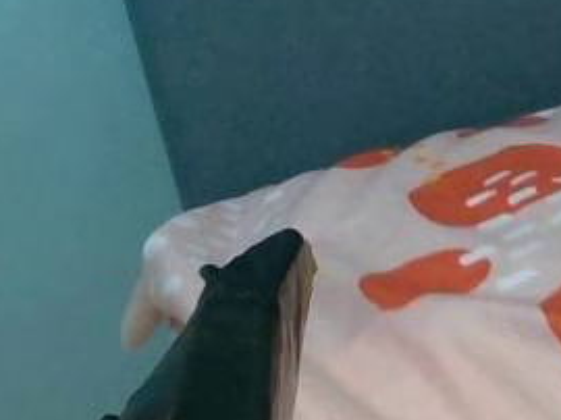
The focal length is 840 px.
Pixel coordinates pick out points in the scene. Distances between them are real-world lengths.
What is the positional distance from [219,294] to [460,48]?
0.57 m

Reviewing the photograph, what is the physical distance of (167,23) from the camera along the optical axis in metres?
0.57

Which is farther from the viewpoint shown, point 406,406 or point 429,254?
point 429,254

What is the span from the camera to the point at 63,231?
71.9 centimetres

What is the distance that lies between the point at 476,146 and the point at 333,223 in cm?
10.0

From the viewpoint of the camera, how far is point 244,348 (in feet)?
0.25

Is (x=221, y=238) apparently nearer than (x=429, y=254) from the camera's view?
No

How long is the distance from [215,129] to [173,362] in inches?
20.97

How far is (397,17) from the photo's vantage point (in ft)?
1.97

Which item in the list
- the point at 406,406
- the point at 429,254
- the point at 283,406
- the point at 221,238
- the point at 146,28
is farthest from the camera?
the point at 146,28

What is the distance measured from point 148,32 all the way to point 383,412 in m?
0.34

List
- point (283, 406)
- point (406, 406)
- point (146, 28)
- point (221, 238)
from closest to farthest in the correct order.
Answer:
point (283, 406) < point (406, 406) < point (221, 238) < point (146, 28)

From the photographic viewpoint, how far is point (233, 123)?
613 millimetres

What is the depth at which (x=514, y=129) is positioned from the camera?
19.12 inches

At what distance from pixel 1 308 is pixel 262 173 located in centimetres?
27.2

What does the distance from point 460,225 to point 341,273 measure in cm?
6.2

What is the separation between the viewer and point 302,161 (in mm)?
638

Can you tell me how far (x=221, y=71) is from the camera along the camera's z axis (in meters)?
0.59

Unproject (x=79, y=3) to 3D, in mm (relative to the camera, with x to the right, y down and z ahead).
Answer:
(-145, -151, 623)

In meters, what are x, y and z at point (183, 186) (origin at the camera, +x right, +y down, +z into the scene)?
(-0.071, -0.019, 0.637)

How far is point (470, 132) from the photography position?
50.9 cm

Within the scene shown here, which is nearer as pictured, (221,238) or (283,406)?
(283,406)

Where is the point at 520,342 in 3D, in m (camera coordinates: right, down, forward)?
(0.095, 0.052, 0.331)
